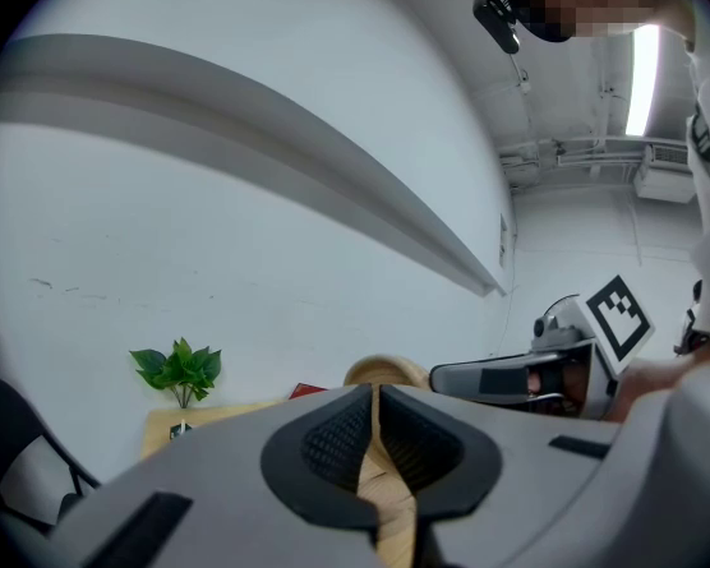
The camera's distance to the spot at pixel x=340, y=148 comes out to 48.4cm.
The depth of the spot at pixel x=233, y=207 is 44.0cm.
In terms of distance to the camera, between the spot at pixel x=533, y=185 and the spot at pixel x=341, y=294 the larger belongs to the spot at pixel x=533, y=185.
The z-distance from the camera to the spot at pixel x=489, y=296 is 189.5cm.
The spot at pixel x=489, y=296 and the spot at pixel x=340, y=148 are 218.5cm apart.
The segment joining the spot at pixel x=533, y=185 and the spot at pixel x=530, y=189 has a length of 12.4cm.
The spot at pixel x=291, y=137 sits 46.3cm from the camera.
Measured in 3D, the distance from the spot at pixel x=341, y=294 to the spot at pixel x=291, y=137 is 51.3cm.
